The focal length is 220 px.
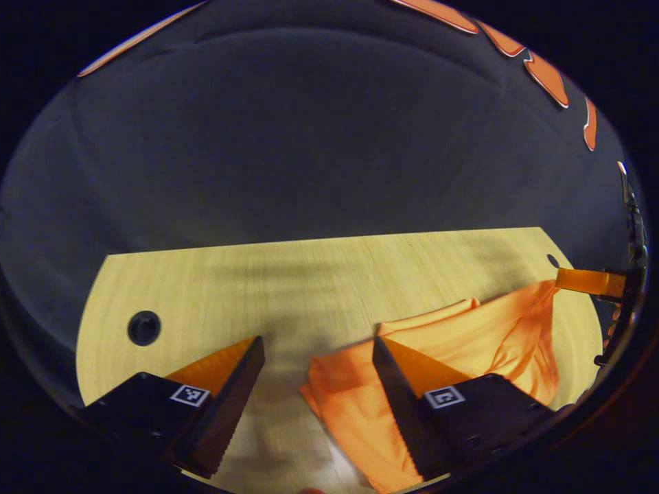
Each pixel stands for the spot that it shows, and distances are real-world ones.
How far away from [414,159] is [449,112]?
3.40 inches

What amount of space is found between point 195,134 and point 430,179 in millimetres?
288

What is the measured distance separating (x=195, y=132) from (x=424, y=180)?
27.9 centimetres

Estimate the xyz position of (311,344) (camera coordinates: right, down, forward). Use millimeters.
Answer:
(-18, 115, 207)

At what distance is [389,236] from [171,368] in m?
0.37

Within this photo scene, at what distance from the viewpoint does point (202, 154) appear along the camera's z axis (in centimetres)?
17.9

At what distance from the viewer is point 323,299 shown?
0.25 meters

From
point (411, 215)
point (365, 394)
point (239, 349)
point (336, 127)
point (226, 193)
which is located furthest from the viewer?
point (411, 215)

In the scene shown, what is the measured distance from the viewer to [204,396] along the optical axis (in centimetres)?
5.8

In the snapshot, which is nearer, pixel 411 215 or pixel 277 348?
pixel 277 348

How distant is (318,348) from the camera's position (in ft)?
0.67

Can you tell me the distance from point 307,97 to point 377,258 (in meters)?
0.25

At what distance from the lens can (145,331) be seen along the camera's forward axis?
0.584 feet

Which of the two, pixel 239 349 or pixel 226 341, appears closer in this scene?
pixel 239 349

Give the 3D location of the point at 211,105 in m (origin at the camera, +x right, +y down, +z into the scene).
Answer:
(-0.106, -0.150, 0.139)

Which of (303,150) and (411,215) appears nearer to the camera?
(303,150)

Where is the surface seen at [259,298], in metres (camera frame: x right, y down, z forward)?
(-0.082, 0.069, 0.242)

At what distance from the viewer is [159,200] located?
0.673 ft

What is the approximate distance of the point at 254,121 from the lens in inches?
6.55

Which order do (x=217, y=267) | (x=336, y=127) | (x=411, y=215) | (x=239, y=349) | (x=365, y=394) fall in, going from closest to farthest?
(x=239, y=349) → (x=365, y=394) → (x=336, y=127) → (x=217, y=267) → (x=411, y=215)

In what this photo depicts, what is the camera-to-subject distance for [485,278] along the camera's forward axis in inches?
11.67

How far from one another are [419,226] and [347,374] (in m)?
0.28

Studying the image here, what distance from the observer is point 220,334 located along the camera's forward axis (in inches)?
7.86
